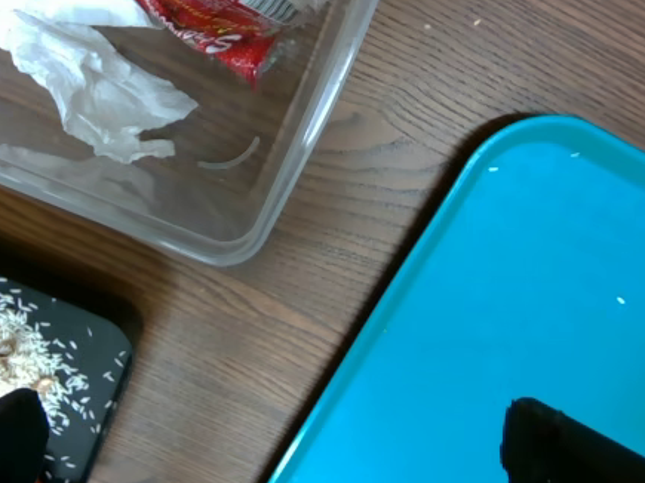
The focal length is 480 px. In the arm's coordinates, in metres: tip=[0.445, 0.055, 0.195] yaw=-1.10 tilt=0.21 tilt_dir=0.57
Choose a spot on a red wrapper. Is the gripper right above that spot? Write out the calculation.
Red wrapper: pixel (226, 14)
Spot straight below the gripper: (282, 220)
Offset right in the picture ≈ -0.028 m
Offset up in the picture ≈ 0.106 m
Picture right, in the arm's axes = (cos(yaw), sin(yaw)) = (cos(-1.10), sin(-1.10)) = (0.454, -0.891)
Picture up, in the arm's axes = (-sin(yaw), cos(yaw)) = (0.891, 0.454)
Move = offset right × picture right + offset up × picture up = -0.028 × (0.454, -0.891) + 0.106 × (0.891, 0.454) = (0.082, 0.073) m
Target = tip + move = (0.445, 0.055) + (0.082, 0.073) = (0.527, 0.128) m
Distance to move = √(0.082² + 0.073²) = 0.110 m
Lined up (within 0.02 m)? 0.110 ≥ 0.02, so no
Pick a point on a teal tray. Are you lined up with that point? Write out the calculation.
Teal tray: pixel (565, 301)
Spot straight below the gripper: (282, 220)
Offset right in the picture ≈ 0.173 m
Offset up in the picture ≈ -0.046 m
Picture right, in the arm's axes = (cos(yaw), sin(yaw)) = (cos(-1.10), sin(-1.10)) = (0.454, -0.891)
Picture up, in the arm's axes = (-sin(yaw), cos(yaw)) = (0.891, 0.454)
Move = offset right × picture right + offset up × picture up = 0.173 × (0.454, -0.891) + (-0.046) × (0.891, 0.454) = (0.038, -0.175) m
Target = tip + move = (0.445, 0.055) + (0.038, -0.175) = (0.483, -0.120) m
Distance to move = √(0.038² + (-0.175)²) = 0.179 m
Lined up (within 0.02 m)? 0.179 ≥ 0.02, so no
